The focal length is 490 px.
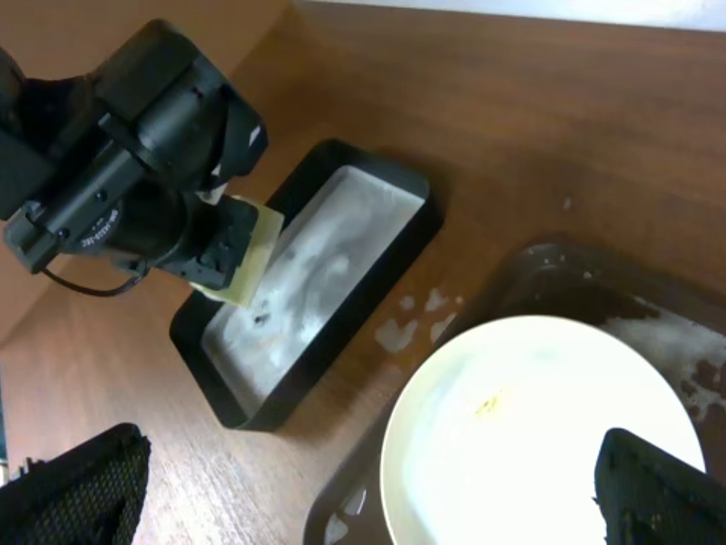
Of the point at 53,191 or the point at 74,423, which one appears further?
the point at 74,423

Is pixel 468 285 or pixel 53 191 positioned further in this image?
pixel 468 285

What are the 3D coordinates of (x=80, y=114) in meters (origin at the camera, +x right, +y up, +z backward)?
(-0.136, 0.077, -0.237)

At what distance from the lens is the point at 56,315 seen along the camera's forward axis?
777 millimetres

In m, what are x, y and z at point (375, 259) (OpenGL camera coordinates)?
(0.012, 0.012, -0.458)

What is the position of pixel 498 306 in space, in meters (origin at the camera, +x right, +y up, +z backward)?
(0.102, -0.026, -0.367)

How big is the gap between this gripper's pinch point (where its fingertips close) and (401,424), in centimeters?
25.9

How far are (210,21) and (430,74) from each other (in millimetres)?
472

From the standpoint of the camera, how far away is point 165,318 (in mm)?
606

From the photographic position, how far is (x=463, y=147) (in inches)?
18.78

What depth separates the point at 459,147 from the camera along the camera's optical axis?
1.574 ft

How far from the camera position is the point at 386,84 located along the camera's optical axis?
60.4 cm

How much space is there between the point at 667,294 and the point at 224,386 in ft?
1.257

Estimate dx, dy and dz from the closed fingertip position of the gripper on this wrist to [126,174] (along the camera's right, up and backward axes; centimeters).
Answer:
(-11.9, 8.3, -15.1)

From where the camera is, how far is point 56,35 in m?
0.719

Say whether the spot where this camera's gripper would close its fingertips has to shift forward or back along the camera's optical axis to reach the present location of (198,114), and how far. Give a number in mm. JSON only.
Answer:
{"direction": "forward", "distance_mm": 149}

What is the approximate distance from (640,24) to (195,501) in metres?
0.581

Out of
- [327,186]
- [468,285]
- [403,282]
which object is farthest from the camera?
[327,186]

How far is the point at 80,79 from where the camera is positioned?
24.9cm

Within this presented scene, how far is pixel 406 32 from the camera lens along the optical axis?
639 mm

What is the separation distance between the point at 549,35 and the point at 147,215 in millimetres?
430

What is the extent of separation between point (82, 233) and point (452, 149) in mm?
344

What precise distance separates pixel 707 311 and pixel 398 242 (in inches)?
8.77

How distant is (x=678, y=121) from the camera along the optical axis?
36.6 centimetres

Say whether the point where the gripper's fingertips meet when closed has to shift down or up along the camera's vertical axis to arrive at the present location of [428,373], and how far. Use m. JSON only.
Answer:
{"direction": "down", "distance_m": 0.037}

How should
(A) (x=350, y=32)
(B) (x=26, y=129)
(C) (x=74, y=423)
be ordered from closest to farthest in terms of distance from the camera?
(B) (x=26, y=129) → (C) (x=74, y=423) → (A) (x=350, y=32)

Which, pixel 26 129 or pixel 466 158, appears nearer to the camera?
pixel 26 129
